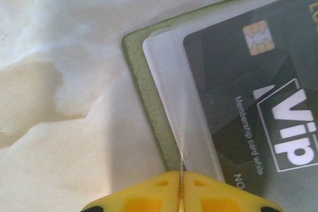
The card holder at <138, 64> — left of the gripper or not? Yes.
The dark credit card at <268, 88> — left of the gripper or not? No.
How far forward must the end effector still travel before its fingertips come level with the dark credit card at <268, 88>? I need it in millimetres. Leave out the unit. 9
